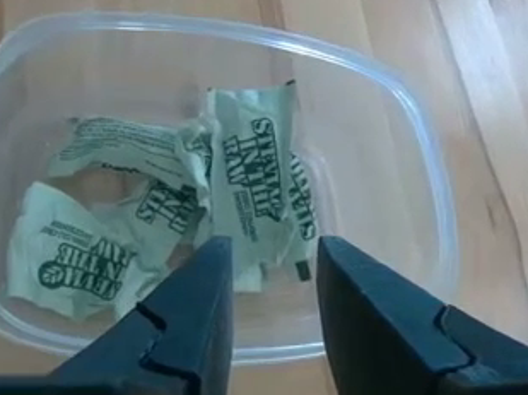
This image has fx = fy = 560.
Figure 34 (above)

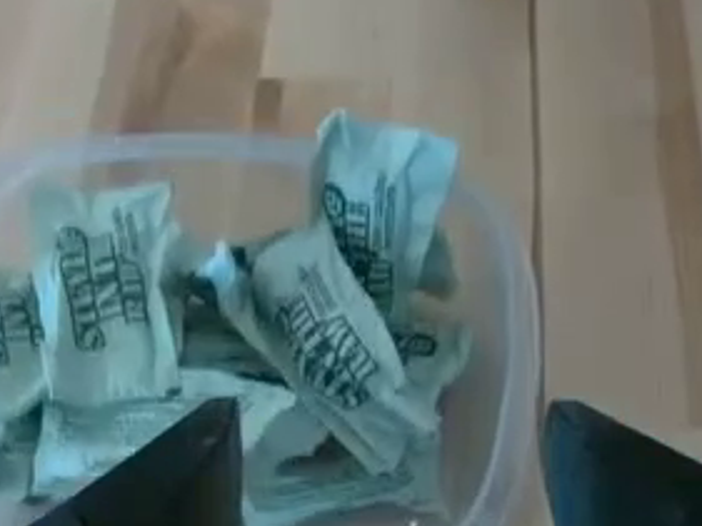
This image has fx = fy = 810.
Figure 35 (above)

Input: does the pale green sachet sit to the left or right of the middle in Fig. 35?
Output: Left
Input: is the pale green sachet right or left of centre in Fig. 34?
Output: Left
